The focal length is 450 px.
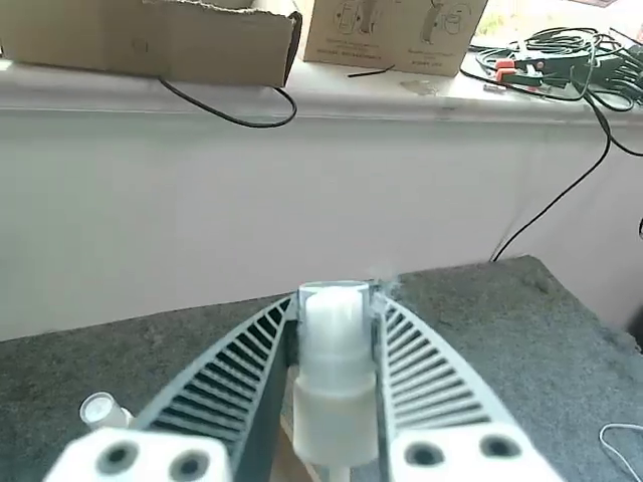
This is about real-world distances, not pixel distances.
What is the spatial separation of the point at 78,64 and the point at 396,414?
0.313 meters

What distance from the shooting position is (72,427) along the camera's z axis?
38.2cm

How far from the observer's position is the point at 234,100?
13.48 inches

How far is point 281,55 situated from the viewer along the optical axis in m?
0.316

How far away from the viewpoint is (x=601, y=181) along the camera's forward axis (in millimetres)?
684

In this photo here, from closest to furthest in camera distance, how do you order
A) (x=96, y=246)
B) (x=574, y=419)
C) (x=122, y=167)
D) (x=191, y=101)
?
(x=191, y=101)
(x=122, y=167)
(x=96, y=246)
(x=574, y=419)

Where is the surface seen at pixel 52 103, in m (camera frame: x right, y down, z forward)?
(-0.183, -0.093, 0.310)

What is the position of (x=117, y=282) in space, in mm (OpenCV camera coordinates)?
(-202, 42, 451)

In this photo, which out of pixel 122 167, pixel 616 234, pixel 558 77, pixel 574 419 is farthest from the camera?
pixel 616 234

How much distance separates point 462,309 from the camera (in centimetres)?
60.4

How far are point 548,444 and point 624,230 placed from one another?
531 millimetres

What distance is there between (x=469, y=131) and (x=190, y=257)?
0.339 meters

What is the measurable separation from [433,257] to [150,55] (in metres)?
0.461

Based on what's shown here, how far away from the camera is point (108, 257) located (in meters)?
0.430

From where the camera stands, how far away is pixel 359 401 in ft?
0.407

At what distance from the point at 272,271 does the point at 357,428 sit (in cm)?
40.9

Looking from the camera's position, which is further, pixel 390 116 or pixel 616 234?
pixel 616 234

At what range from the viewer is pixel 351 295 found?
12.7cm

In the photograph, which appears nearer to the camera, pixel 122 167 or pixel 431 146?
pixel 122 167

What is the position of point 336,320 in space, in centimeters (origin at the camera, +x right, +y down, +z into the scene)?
(0.4, 2.2, 12.3)

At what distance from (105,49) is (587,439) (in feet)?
1.830

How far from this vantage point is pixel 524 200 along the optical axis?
0.645m

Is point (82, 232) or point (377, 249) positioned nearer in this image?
point (82, 232)
